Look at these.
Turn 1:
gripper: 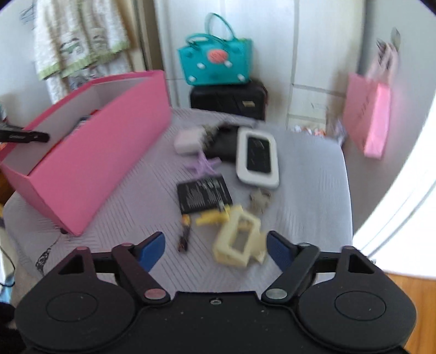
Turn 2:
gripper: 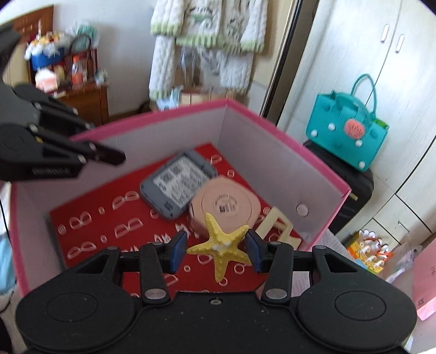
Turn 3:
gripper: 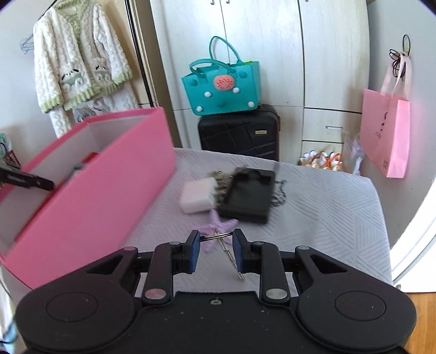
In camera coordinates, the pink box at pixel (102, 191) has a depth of 19.8 cm.
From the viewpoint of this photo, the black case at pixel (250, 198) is 26.0 cm away.
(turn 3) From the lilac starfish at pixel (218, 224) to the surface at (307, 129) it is 98.0 cm.
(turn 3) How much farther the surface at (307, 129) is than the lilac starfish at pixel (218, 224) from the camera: 78.7 cm.
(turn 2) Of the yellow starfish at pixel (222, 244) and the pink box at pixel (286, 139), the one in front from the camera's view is the yellow starfish.
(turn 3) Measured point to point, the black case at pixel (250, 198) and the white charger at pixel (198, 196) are 6.7 cm apart.
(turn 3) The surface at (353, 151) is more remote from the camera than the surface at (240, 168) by 59.7 cm.
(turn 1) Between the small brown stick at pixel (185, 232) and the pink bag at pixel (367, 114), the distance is 75.1 cm.
